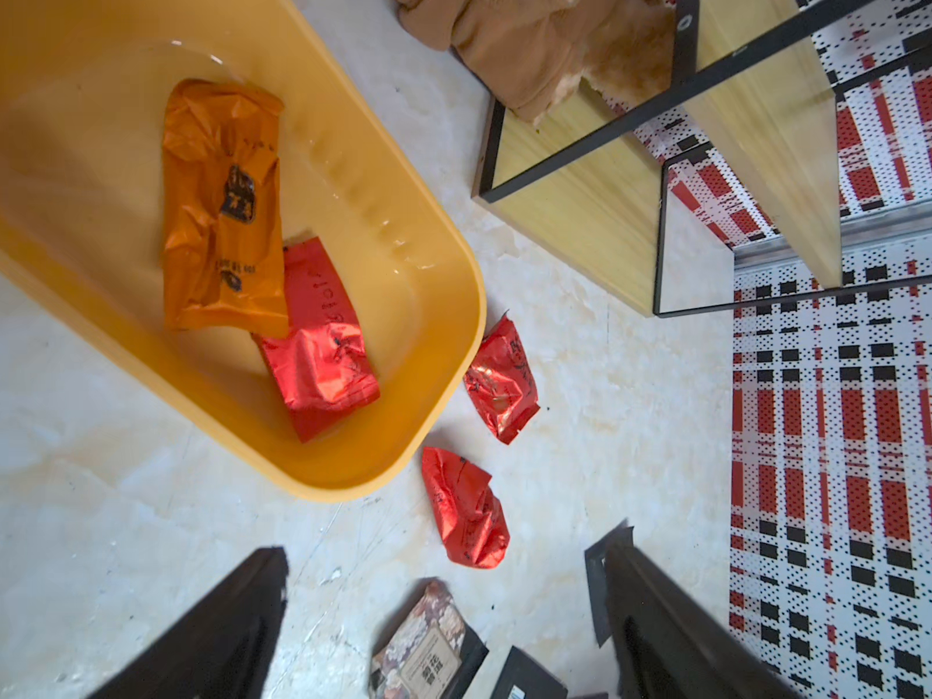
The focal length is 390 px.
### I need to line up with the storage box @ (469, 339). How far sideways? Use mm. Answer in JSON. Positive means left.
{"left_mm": -17}

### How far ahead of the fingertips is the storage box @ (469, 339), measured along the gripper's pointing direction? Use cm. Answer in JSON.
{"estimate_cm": 15.8}

